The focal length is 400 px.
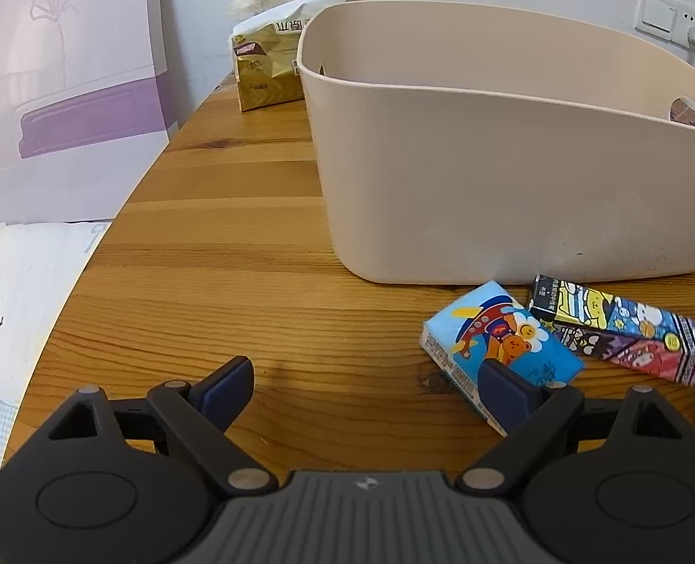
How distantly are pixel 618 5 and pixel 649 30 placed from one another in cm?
8.1

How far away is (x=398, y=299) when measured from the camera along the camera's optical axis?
0.210 metres

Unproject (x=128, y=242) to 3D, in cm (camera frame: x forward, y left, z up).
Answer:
(25.5, 15.7, 2.7)

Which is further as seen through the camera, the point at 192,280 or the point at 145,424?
the point at 192,280

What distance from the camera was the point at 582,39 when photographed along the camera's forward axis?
240 mm

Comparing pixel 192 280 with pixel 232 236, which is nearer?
pixel 192 280

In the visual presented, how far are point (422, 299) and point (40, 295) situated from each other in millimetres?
709

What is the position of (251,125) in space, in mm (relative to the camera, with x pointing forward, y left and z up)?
(355, 93, 148)

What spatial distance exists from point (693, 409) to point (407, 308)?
0.568 feet

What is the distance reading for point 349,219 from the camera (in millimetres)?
175

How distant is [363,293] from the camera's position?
0.214 metres

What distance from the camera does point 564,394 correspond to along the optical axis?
9.0 cm

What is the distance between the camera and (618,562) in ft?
0.113

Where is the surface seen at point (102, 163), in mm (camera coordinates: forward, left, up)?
(588, 433, 203)

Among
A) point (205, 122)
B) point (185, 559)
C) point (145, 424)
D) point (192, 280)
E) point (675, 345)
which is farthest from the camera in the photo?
point (205, 122)

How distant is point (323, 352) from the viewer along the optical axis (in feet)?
0.629

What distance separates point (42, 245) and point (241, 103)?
59.9 cm

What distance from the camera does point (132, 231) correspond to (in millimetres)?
264

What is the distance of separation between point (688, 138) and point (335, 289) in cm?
19.0

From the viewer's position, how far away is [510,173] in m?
0.135

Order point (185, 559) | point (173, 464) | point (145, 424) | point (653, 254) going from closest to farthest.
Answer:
1. point (185, 559)
2. point (173, 464)
3. point (145, 424)
4. point (653, 254)

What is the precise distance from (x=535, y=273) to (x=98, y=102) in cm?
66.6

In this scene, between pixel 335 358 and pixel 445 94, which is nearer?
pixel 445 94
